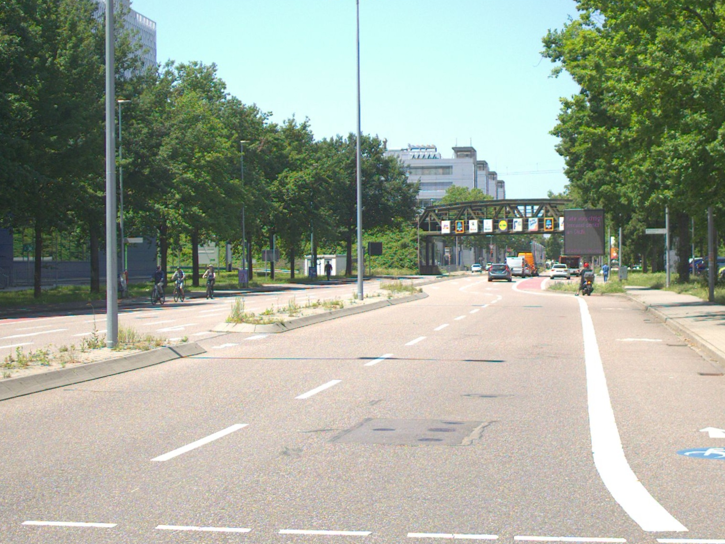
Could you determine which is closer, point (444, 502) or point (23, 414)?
point (444, 502)

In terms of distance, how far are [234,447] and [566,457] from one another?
2.71 m

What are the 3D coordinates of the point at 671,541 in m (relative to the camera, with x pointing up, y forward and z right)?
(-1.48, 9.07, 1.71)

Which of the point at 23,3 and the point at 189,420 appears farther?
the point at 23,3

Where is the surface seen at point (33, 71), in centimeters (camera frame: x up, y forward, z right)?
(791, 6502, -1307)

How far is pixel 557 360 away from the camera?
26496 millimetres

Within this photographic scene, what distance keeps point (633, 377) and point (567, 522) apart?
13.2 metres

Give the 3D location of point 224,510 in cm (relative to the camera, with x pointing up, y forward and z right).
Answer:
(-145, 1003, -85)

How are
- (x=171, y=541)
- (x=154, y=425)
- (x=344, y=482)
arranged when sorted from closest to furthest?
1. (x=171, y=541)
2. (x=344, y=482)
3. (x=154, y=425)

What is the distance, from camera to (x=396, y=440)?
1444 cm

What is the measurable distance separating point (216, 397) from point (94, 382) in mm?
2456

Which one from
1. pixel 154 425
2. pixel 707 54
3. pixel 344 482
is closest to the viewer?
pixel 344 482

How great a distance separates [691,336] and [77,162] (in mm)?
42846

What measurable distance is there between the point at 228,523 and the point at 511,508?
1854 millimetres

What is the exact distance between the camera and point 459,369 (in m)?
23.7

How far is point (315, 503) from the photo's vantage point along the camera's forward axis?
10.4 m

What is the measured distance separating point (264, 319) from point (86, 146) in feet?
130

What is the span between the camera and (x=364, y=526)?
9.53 metres

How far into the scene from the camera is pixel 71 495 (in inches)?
415

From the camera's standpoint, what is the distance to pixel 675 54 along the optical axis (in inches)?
1416

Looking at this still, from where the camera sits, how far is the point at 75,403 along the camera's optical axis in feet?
57.2

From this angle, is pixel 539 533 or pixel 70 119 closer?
pixel 539 533

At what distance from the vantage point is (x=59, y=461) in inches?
486
